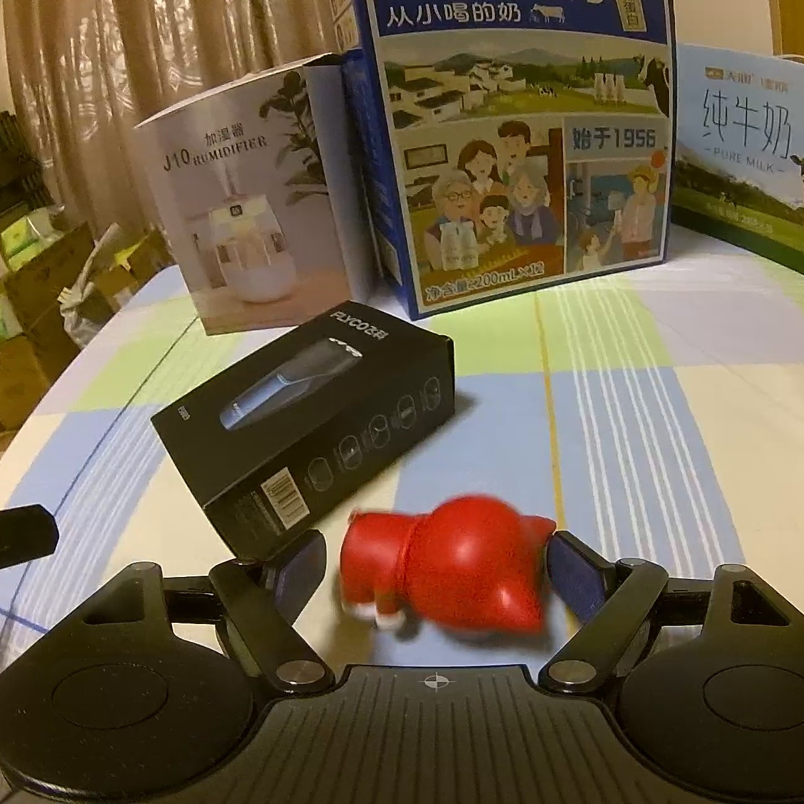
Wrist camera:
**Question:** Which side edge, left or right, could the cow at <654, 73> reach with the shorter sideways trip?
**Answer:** right

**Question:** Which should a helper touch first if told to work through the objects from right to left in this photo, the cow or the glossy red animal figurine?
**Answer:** the cow

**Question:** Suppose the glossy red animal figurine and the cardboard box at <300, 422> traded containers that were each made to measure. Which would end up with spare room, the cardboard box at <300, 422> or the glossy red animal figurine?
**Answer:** the glossy red animal figurine

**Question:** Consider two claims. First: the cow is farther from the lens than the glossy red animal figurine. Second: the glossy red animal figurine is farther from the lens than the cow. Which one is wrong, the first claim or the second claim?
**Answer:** the second claim

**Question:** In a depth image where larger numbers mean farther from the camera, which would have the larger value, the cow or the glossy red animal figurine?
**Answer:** the cow

